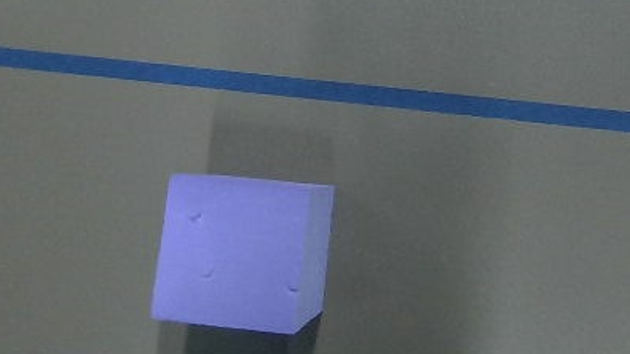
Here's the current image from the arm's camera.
1. How far should the jaws open to grab the purple block? I need it in cm.
approx. 7.3 cm
